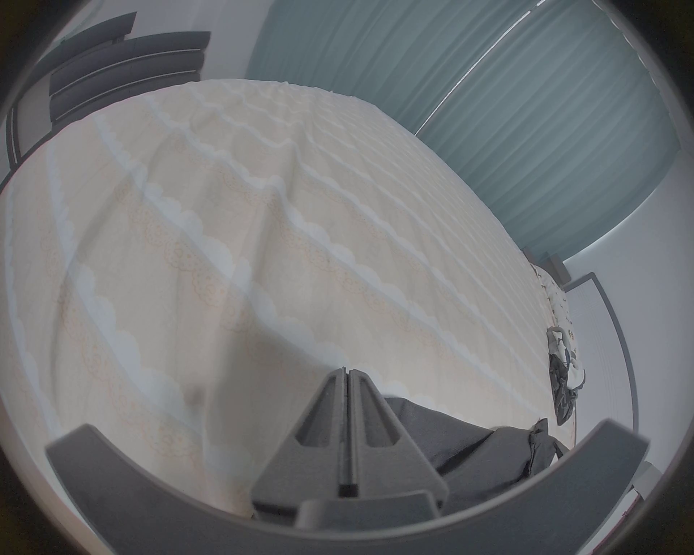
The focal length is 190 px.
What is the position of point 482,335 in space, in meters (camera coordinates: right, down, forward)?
(0.193, 0.082, 0.223)

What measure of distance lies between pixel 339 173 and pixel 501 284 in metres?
0.430

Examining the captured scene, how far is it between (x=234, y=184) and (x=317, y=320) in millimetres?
137

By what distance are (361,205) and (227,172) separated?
14.5 centimetres

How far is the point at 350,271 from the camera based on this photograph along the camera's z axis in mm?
158

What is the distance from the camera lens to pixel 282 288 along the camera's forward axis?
12.1 centimetres

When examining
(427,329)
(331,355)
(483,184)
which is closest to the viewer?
(331,355)

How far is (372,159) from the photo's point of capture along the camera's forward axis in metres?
0.309

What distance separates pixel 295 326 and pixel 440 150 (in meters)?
1.516

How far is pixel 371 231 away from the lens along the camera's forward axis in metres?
0.197

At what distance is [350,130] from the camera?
0.354 meters

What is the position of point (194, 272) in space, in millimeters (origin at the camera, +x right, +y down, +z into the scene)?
(-90, -3, 93)

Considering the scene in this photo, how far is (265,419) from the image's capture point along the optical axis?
80mm

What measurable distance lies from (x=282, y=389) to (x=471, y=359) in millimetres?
210

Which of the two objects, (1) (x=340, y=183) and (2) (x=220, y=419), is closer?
(2) (x=220, y=419)

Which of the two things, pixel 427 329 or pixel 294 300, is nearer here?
pixel 294 300

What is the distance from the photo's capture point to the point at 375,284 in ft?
0.541

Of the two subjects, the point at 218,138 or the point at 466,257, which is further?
the point at 466,257

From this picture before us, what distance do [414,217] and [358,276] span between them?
6.62 inches

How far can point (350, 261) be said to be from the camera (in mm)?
163

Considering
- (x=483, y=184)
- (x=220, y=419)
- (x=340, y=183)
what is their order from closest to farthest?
1. (x=220, y=419)
2. (x=340, y=183)
3. (x=483, y=184)

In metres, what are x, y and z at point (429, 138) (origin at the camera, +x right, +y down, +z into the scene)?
(0.583, -0.975, 1.060)

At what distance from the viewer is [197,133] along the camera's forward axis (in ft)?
0.480
